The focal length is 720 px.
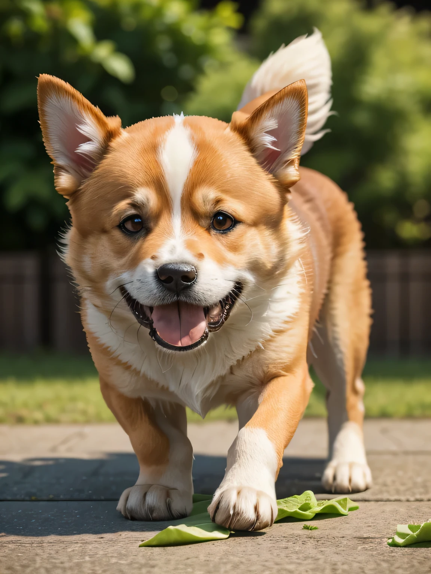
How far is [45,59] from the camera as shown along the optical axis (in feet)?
36.4

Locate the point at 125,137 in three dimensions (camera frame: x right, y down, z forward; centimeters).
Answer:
(-38, -64, 307)

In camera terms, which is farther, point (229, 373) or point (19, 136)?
point (19, 136)

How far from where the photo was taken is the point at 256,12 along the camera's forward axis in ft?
45.5

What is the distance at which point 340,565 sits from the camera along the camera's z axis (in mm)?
2262

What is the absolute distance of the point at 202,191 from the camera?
2812 millimetres

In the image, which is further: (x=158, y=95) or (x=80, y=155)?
(x=158, y=95)

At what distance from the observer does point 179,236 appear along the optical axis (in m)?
2.74

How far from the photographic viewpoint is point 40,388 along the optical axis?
7.45 m

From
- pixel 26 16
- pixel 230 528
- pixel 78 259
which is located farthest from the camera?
pixel 26 16

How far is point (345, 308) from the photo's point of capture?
409 cm

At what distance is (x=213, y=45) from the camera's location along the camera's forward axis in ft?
38.7

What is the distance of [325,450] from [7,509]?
7.66ft

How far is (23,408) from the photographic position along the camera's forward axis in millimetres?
6160

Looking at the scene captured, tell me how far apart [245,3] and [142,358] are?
51.2 feet

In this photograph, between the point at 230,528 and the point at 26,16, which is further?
the point at 26,16

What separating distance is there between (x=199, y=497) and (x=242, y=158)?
60.7 inches

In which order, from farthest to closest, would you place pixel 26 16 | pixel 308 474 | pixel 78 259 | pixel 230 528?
1. pixel 26 16
2. pixel 308 474
3. pixel 78 259
4. pixel 230 528

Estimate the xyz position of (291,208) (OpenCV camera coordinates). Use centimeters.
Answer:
(39, -40, 365)

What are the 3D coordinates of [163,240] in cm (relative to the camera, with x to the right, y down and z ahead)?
(-20, -18, 273)

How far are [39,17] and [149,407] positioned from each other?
8.85 metres

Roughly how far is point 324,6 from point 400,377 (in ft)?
23.1

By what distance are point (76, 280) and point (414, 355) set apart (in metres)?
9.42
